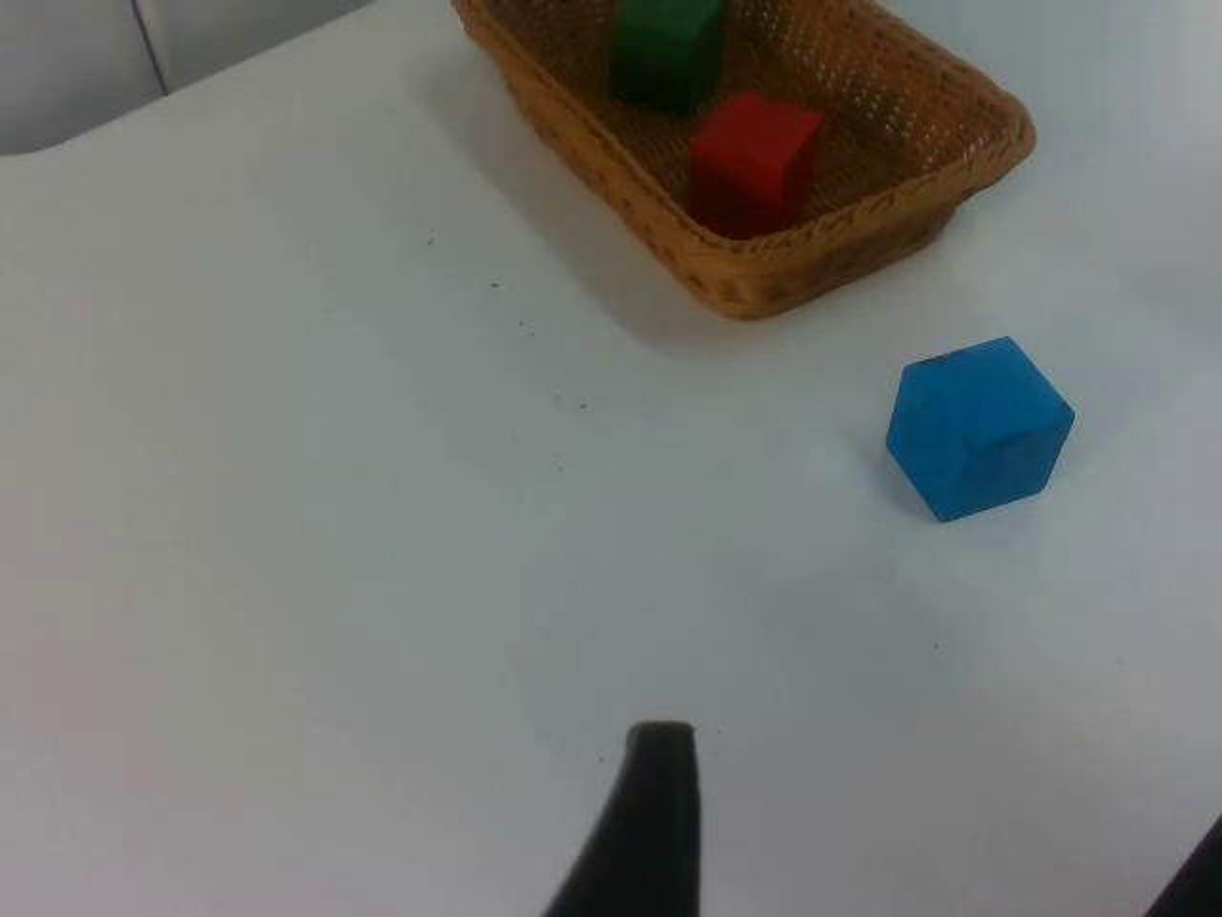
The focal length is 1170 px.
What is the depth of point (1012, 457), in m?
0.47
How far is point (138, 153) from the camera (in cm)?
67.0
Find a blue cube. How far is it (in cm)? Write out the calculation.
Position in the image: (978, 428)
Edge pixels: (891, 455), (1064, 401)
Apparent size = √((1064 - 891)² + (455 - 401)²) = 181 px
Actual size ≈ 7.4 cm
Depth = focal length · actual size / apparent size = 1170 · 7.4 / 181 = 47.8 cm
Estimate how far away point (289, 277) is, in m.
0.60
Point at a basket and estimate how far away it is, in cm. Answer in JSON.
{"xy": [841, 249], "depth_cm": 52.7}
